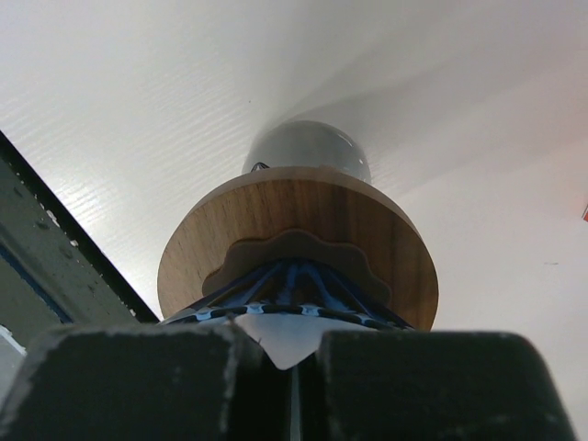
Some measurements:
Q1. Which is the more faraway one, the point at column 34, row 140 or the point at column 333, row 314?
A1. The point at column 34, row 140

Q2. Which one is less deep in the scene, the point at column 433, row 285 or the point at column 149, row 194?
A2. The point at column 433, row 285

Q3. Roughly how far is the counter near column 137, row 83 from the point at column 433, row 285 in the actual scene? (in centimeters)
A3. Approximately 22.2 cm

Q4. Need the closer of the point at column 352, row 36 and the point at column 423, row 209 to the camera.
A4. The point at column 352, row 36

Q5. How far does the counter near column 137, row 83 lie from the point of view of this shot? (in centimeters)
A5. Approximately 23.7 cm

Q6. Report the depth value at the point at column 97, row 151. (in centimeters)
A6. Approximately 25.7 cm

